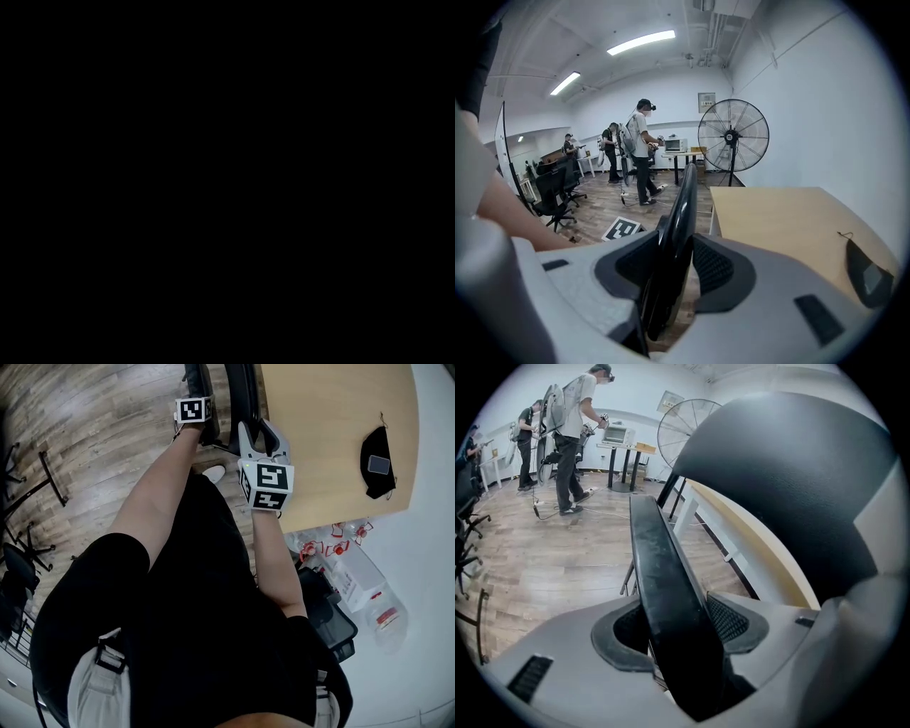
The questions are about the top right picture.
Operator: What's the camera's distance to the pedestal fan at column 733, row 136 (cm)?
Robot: 99.9 centimeters or so.
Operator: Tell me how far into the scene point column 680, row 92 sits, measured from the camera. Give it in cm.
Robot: Roughly 245.1 centimeters.
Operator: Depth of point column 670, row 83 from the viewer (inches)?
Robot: Estimated at 93.1 inches.
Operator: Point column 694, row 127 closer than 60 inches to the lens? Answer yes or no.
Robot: no
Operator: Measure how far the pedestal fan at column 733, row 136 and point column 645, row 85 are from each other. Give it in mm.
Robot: Straight line: 3138 millimeters.
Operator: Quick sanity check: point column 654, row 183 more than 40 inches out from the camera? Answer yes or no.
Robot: yes
